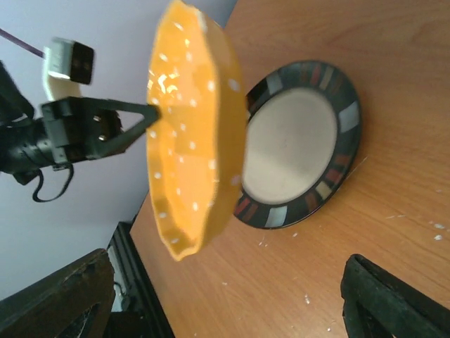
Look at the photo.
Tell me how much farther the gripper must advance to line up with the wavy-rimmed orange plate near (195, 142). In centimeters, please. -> 13.6 cm
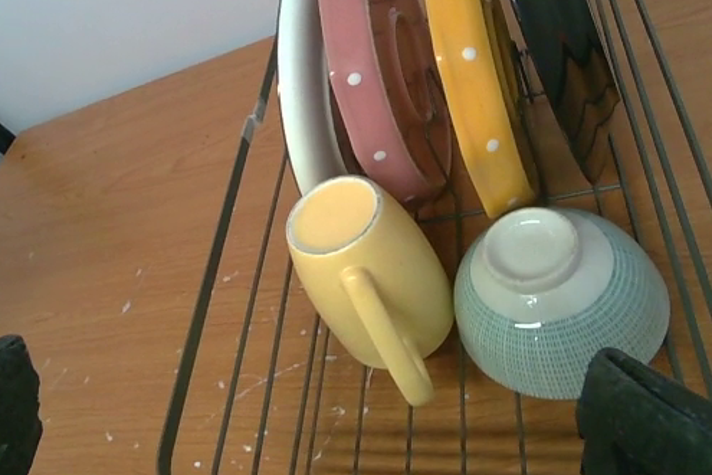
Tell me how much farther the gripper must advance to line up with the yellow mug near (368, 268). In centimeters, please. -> 16.0 cm
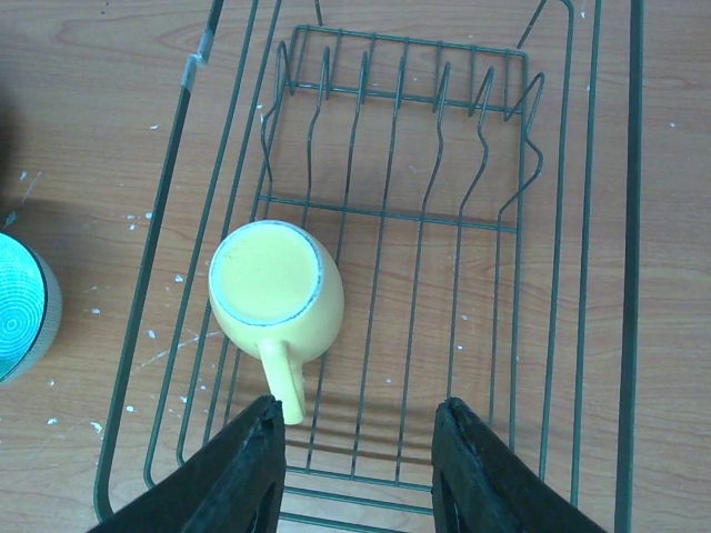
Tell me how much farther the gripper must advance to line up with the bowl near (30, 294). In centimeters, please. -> 20.1 cm
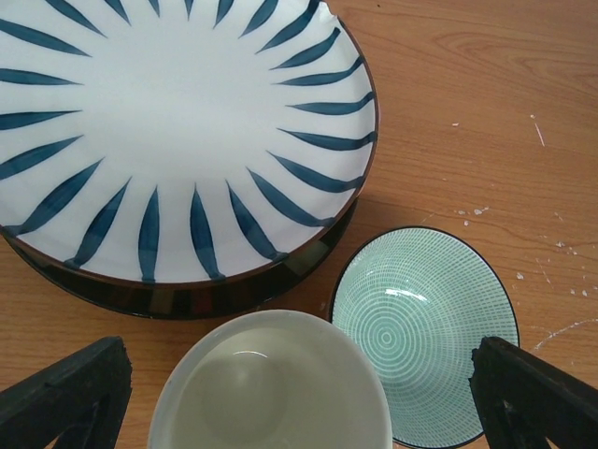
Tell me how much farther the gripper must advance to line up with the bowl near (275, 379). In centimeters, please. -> 8.7 cm
